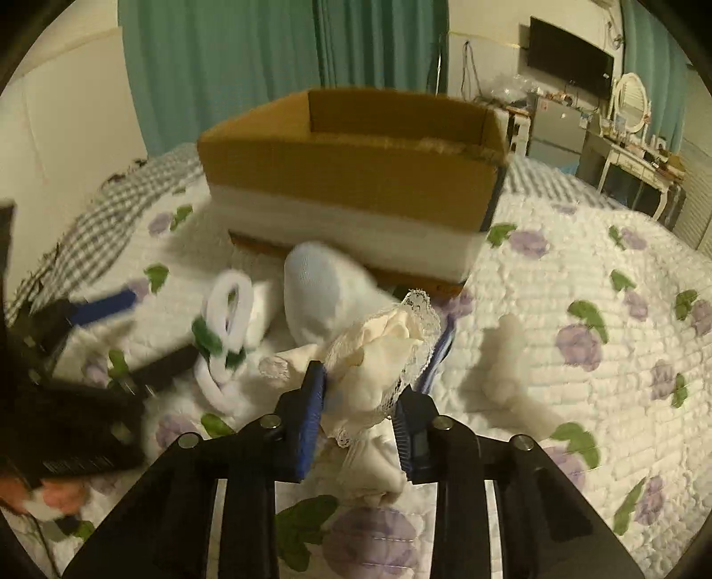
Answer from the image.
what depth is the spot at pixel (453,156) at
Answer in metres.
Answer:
Depth: 0.115 m.
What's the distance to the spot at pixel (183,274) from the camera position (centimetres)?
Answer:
Looks like 23.5 cm.
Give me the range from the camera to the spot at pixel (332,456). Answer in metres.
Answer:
About 0.141 m from the camera.
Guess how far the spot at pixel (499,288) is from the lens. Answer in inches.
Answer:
8.0 in, roughly.
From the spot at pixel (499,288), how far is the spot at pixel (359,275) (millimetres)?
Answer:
Close to 119 mm.
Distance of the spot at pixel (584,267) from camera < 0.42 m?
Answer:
yes
